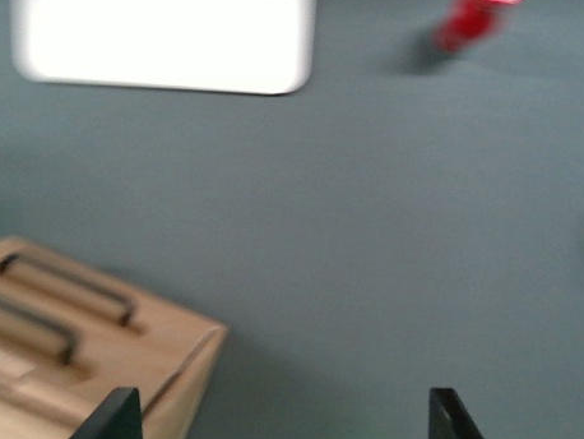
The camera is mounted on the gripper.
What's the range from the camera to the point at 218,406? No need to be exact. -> roughly 72 centimeters
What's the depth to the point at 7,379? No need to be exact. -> roughly 39 centimeters
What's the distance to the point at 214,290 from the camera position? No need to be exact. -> roughly 70 centimeters
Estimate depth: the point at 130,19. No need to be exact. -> roughly 67 centimeters
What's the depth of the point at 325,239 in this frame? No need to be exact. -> roughly 68 centimeters
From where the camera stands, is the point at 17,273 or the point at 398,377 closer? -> the point at 17,273
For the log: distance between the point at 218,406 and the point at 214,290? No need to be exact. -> roughly 18 centimeters
